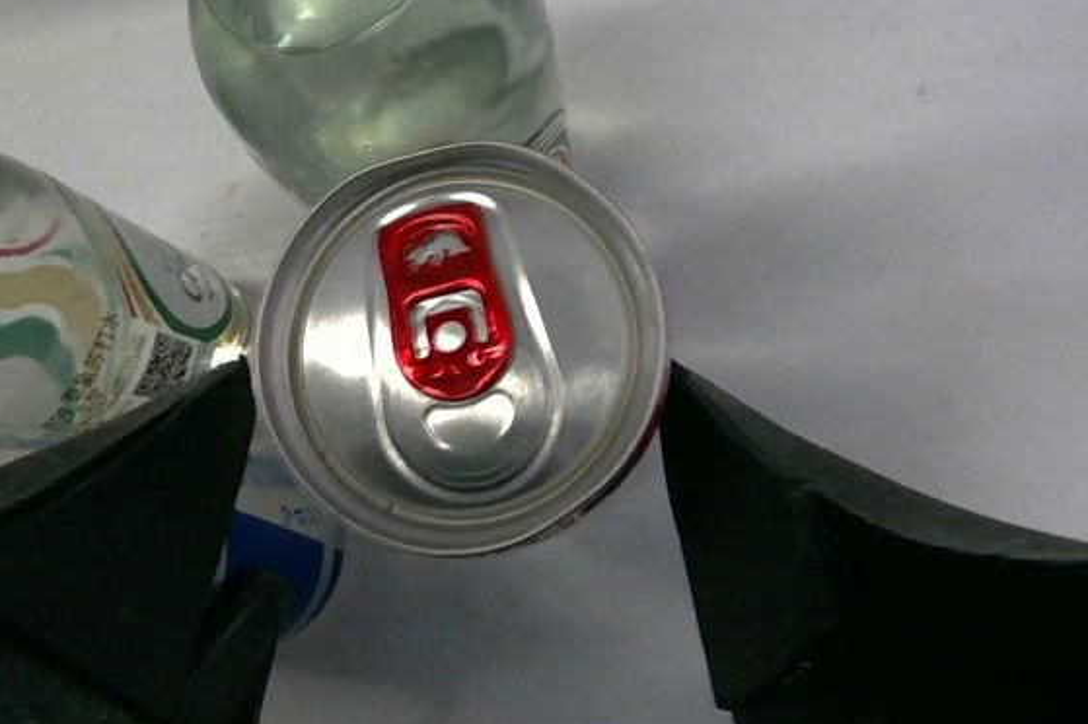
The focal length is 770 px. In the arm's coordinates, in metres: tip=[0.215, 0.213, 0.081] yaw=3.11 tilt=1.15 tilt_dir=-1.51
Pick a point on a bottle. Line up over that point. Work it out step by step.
Bottle: at (368, 14)
Where the gripper would land: (453, 386)
Gap right in the image ~ -0.001 m
Gap up in the image ~ 0.048 m
Image right, in the arm's axes = (cos(yaw), sin(yaw)) = (cos(3.11), sin(3.11)) = (-1.000, 0.032)
Image up, in the arm's axes = (-sin(yaw), cos(yaw)) = (-0.032, -1.000)
Move = gap right * image right + gap up * image up = -0.001 * (-1.000, 0.032) + 0.048 * (-0.032, -1.000) = (-0.001, -0.048) m
Target = tip + move = (0.215, 0.213) + (-0.001, -0.048) = (0.214, 0.165) m
Length of the move = sqrt((-0.001)**2 + (-0.048)**2) = 0.048 m
Lined up before moving (within 0.02 m)? 0.048 >= 0.02, so no
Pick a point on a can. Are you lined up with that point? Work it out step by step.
Can: at (462, 353)
Where the gripper would land: (453, 386)
Gap right in the image ~ 0.015 m
Gap up in the image ~ -0.004 m
Image right, in the arm's axes = (cos(yaw), sin(yaw)) = (cos(3.11), sin(3.11)) = (-1.000, 0.032)
Image up, in the arm's axes = (-sin(yaw), cos(yaw)) = (-0.032, -1.000)
Move = gap right * image right + gap up * image up = 0.015 * (-1.000, 0.032) + (-0.004) * (-0.032, -1.000) = (-0.015, 0.004) m
Target = tip + move = (0.215, 0.213) + (-0.015, 0.004) = (0.200, 0.217) m
Length of the move = sqrt((-0.015)**2 + 0.004**2) = 0.016 m
Lined up (within 0.02 m)? 0.016 < 0.02, so yes
